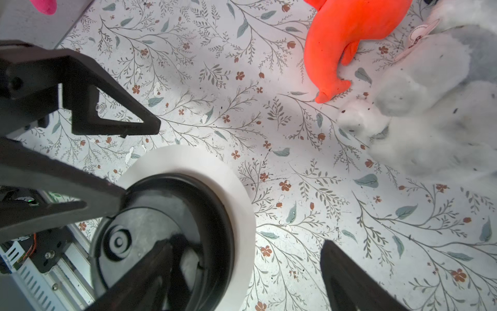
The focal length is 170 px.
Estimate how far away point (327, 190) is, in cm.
27.4
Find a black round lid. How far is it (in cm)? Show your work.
Position in the image: (173, 209)
Opposite edges: (98, 226), (233, 254)
Span in pixels = √((233 − 98)² + (254 − 226)²) = 138 px
Real span ≈ 8.3 cm
Depth = focal length × real span / span in pixels = 170 × 8.3 / 138 = 10.2 cm
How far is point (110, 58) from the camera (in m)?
0.364
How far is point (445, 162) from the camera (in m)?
0.183
